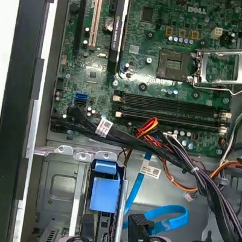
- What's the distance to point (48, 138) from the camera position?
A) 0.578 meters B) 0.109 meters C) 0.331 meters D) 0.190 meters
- C)
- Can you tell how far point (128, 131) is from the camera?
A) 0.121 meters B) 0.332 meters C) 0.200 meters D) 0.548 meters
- B)
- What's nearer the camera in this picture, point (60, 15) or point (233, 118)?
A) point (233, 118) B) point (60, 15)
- B)
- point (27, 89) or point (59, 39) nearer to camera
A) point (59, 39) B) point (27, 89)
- B)
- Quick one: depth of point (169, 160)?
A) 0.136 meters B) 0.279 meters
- B)
